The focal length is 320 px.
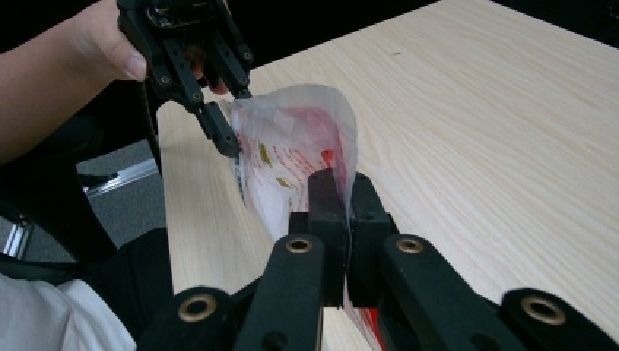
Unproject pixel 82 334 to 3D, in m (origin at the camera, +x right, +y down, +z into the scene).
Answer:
(-0.212, 0.148, 0.294)

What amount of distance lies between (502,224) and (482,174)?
0.190 feet

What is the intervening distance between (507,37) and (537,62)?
7.4 cm

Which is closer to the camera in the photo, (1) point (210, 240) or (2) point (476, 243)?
(2) point (476, 243)

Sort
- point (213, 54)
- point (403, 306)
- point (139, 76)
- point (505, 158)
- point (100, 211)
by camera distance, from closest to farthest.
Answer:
point (403, 306), point (139, 76), point (213, 54), point (505, 158), point (100, 211)

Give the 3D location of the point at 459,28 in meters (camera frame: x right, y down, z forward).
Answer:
(0.239, -0.233, 0.502)

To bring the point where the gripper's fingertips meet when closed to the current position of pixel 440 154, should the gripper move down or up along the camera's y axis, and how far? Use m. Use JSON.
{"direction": "up", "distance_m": 0.029}

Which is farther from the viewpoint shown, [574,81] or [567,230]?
[574,81]

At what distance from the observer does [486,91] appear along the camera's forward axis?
1.294 feet

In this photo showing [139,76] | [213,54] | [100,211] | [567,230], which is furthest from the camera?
[100,211]

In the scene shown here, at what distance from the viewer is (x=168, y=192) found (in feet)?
1.24

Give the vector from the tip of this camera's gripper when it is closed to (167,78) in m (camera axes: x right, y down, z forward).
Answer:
(-0.104, -0.072, 0.100)

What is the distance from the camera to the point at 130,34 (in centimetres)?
21.2

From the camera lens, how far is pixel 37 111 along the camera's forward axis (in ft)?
1.04

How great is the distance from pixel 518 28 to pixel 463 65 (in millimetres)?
127

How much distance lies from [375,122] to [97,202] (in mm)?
1285

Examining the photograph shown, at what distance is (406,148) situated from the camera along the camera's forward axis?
14.07 inches

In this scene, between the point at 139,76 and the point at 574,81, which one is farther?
the point at 574,81

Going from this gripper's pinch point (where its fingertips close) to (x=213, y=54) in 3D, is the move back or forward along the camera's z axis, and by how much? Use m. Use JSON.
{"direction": "forward", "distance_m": 0.133}

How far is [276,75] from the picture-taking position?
507mm

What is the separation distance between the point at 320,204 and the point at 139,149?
1520 millimetres

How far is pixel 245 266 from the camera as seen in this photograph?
296 millimetres

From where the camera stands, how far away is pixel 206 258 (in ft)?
1.02

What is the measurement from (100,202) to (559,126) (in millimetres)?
1447

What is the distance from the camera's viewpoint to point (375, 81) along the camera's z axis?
1.474 feet

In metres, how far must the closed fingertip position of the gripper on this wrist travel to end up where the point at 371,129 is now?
0.29

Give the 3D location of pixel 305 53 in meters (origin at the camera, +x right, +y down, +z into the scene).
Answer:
(-0.005, -0.206, 0.536)
